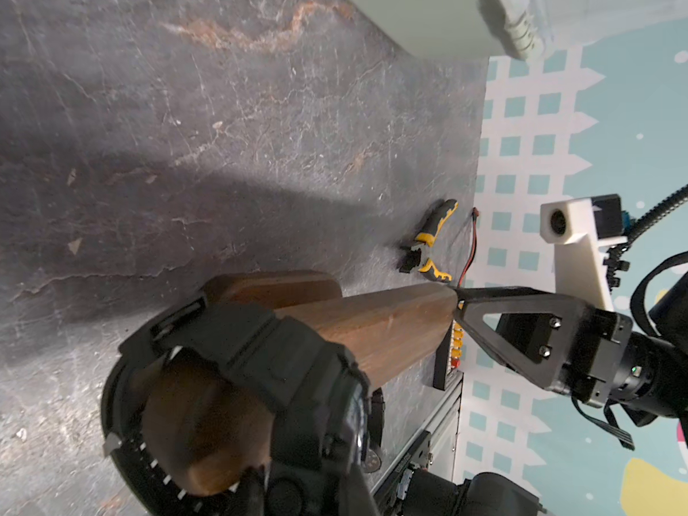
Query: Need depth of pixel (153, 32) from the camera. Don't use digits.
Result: Six inches.
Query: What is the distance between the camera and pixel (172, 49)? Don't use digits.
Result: Seven inches.
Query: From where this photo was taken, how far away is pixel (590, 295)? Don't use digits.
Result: Thirteen inches.
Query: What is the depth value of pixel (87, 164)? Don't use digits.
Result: Five inches.
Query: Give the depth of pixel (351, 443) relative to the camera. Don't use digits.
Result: Three inches.
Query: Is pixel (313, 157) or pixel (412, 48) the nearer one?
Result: Pixel (313, 157).
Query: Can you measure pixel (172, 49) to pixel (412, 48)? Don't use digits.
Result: Nine inches.
